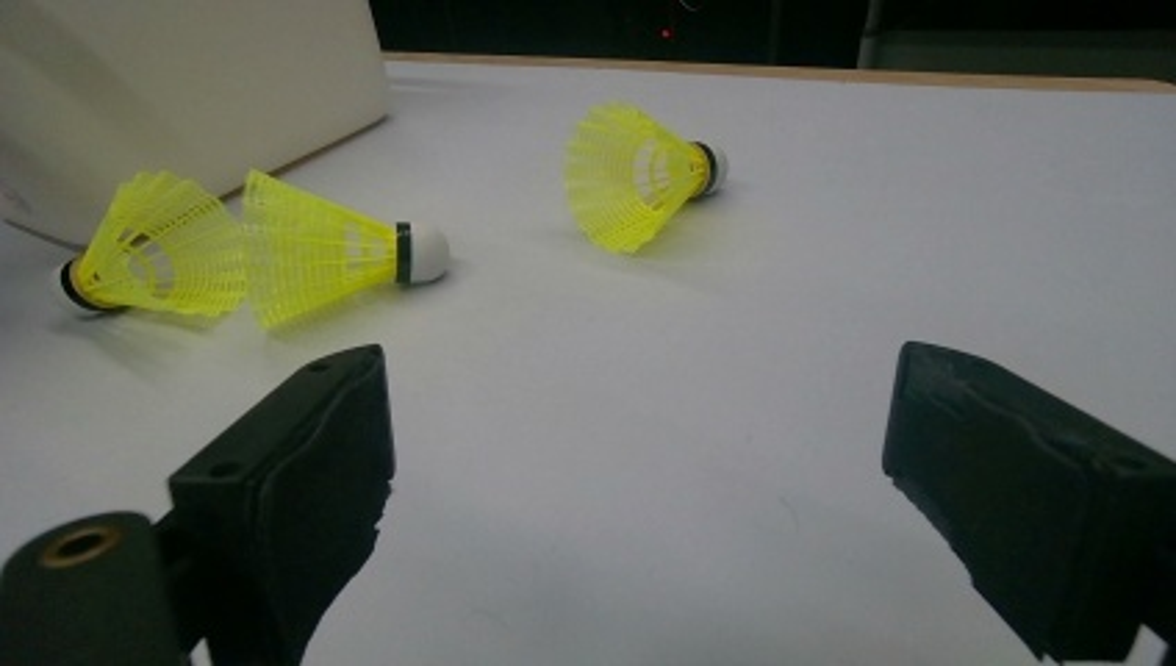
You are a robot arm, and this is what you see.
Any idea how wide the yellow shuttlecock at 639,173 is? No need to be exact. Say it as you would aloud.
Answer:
Fifty-eight millimetres
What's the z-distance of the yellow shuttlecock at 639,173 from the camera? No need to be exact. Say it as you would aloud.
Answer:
Three hundred one millimetres
